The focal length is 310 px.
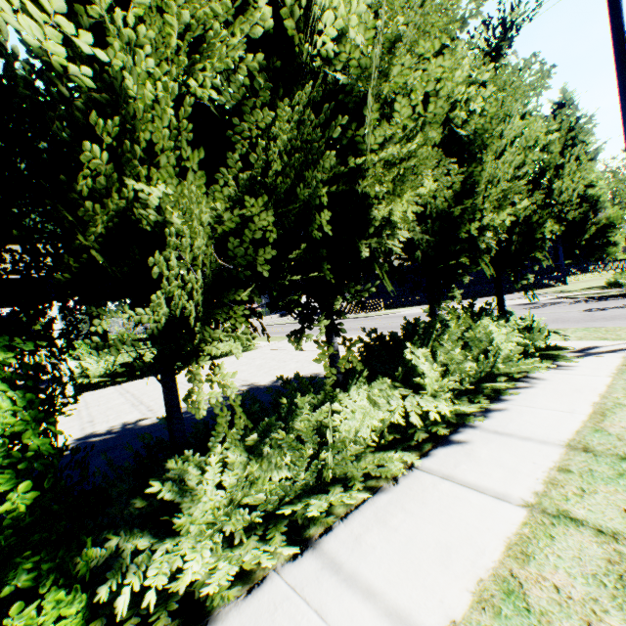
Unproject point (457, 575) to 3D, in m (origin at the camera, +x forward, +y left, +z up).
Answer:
(2.13, -0.98, -1.79)

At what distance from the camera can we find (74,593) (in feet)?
6.49

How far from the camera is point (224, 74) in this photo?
2770 mm

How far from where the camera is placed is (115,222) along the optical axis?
7.00ft

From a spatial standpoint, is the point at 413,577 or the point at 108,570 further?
the point at 108,570

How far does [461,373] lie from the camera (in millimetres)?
4645

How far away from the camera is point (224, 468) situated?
2.84m

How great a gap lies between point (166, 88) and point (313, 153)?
0.93 m

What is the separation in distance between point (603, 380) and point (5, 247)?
758cm

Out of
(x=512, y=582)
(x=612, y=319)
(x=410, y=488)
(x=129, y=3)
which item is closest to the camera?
(x=512, y=582)

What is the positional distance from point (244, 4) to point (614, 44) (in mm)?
7849

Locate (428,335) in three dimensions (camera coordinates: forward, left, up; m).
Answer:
(5.05, -1.87, -0.37)

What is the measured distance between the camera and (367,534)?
2625mm

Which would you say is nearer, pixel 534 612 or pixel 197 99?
pixel 534 612

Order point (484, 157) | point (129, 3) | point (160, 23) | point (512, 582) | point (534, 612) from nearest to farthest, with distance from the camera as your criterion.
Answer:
point (534, 612)
point (512, 582)
point (160, 23)
point (129, 3)
point (484, 157)

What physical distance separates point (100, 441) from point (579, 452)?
779cm

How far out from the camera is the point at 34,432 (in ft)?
6.49

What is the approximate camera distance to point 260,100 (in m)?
2.42

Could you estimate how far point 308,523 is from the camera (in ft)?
9.36

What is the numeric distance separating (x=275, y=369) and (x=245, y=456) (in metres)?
7.90

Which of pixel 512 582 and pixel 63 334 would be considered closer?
pixel 512 582

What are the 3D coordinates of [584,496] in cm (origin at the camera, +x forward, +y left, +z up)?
(265, -229, -155)

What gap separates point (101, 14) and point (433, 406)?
16.5ft
